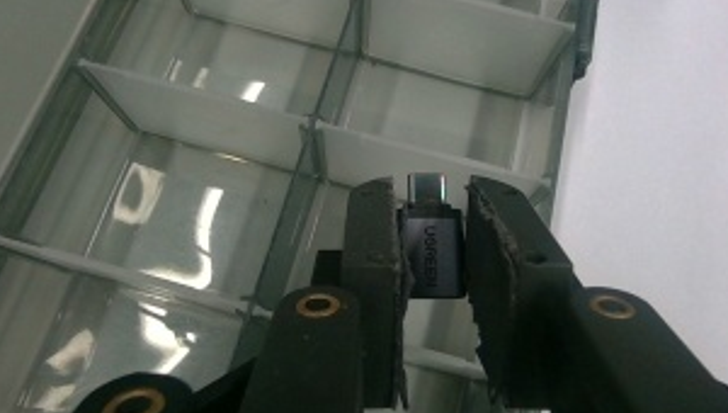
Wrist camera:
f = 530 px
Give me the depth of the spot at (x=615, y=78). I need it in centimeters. Its depth is about 19.1 cm.
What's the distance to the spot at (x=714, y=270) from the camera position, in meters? Looks like 0.172 m.
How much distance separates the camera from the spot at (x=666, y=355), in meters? Roughly 0.060 m from the viewpoint.
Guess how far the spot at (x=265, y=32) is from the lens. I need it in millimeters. Depth: 190 mm.
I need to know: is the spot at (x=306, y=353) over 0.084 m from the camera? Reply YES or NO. NO.
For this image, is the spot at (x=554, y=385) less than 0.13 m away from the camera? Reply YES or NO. YES.
